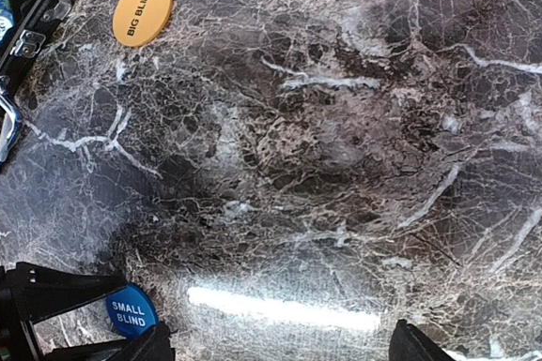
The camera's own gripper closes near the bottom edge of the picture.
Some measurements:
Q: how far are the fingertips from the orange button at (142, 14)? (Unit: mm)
199 millimeters
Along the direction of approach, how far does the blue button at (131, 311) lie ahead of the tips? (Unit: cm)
7.7 centimeters
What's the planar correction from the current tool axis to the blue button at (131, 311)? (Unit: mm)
106 millimeters to the left / 81 millimeters down
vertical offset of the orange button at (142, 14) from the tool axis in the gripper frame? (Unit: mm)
109 millimeters up
